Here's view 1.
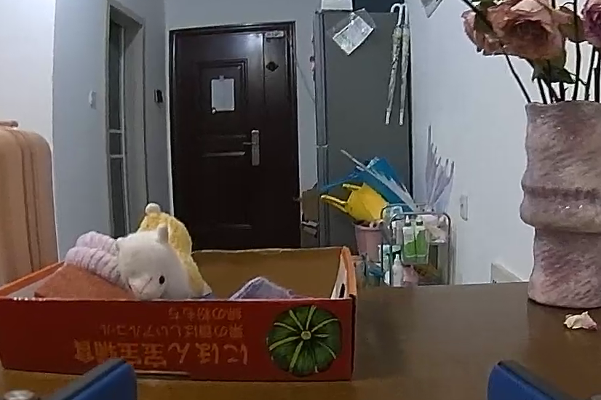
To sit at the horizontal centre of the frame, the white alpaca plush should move right.
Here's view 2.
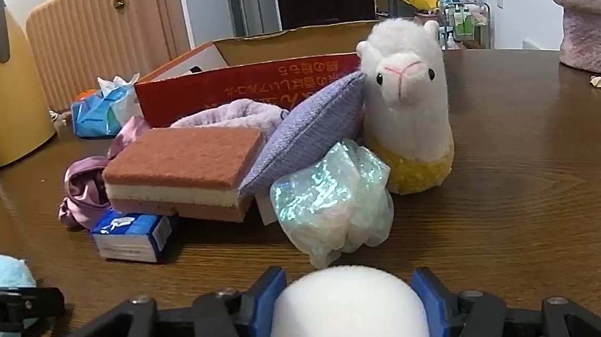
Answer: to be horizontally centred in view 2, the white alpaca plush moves left.
